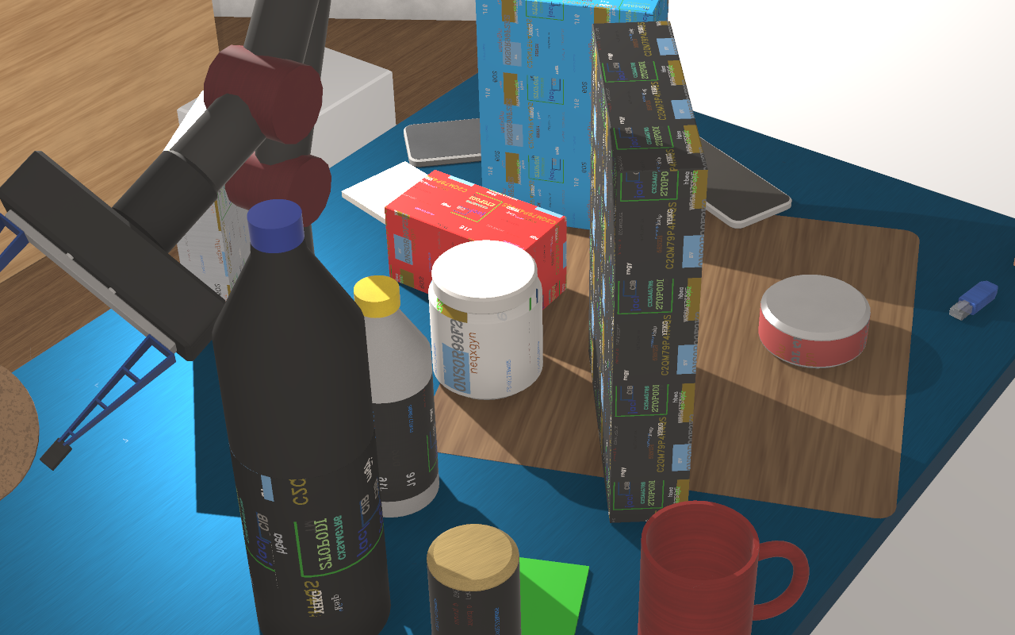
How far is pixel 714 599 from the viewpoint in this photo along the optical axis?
0.98m

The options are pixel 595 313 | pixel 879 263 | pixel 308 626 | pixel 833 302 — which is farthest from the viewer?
pixel 879 263

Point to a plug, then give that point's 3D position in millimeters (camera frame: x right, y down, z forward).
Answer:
(974,300), at (376, -14, 1329)

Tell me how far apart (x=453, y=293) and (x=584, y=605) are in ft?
0.84

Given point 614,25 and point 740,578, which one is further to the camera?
point 614,25

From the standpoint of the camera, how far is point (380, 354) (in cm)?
108.3

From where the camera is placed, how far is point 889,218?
1447mm

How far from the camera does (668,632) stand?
1.01 m

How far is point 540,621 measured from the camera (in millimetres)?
1072

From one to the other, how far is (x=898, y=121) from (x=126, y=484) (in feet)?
2.92

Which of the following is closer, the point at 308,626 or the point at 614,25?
the point at 308,626

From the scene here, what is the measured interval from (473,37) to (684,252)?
272.6 centimetres

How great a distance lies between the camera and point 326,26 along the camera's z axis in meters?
1.18

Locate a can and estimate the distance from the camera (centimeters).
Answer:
(813,321), 127.1 centimeters

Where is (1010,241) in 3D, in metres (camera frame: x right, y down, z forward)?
(0.432, -0.065, 1.414)

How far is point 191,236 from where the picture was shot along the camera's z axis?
4.195 ft

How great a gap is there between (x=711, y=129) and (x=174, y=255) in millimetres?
1644

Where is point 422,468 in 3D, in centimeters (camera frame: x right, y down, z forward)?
(-5.9, 10.5, 114.4)

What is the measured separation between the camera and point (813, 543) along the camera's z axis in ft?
3.70
